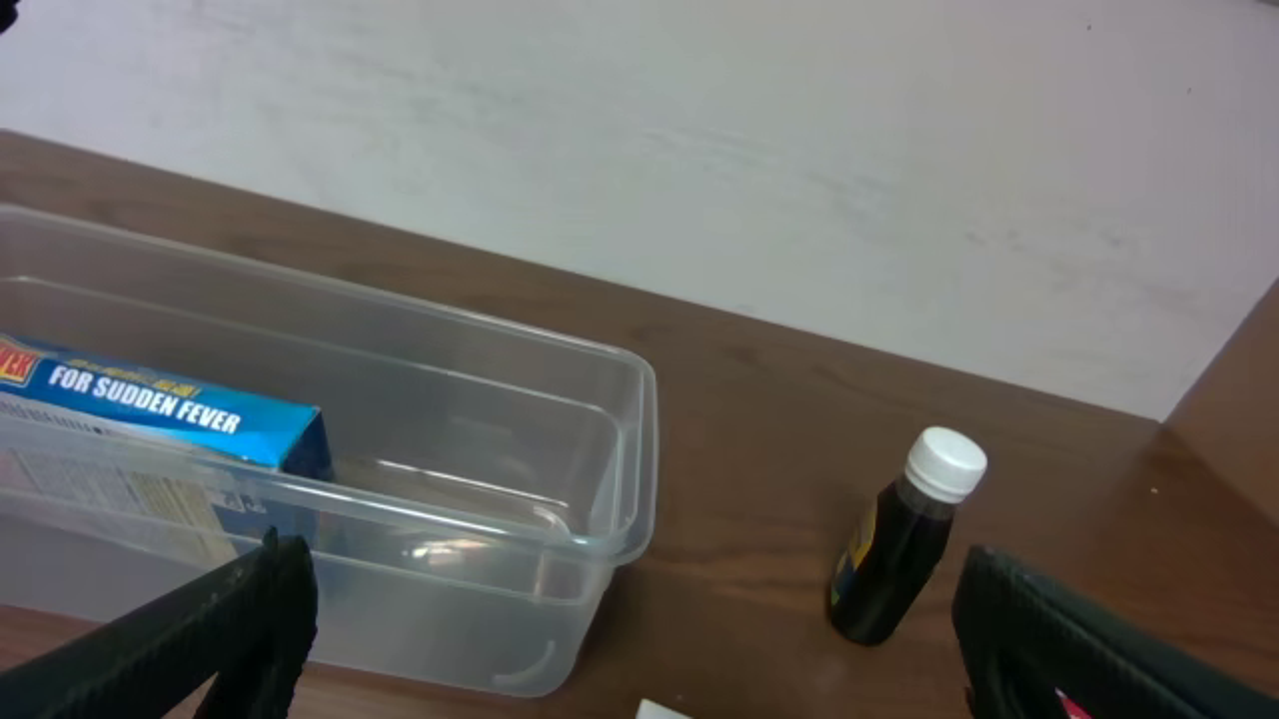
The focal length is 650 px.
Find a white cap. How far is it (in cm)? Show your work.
Pixel: (948, 458)
Edge pixels: (925, 494), (964, 436)
Apparent size = sqrt((964 - 925)^2 + (494 - 436)^2) = 70 px
True size ≈ 3.2 cm
Depth = focal length * true size / apparent size = 650 * 3.2 / 70 = 29.7 cm
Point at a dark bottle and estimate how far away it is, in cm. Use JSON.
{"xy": [894, 550], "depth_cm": 29.5}
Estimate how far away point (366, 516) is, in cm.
19.4
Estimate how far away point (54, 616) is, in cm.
24.0
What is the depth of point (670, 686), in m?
0.278
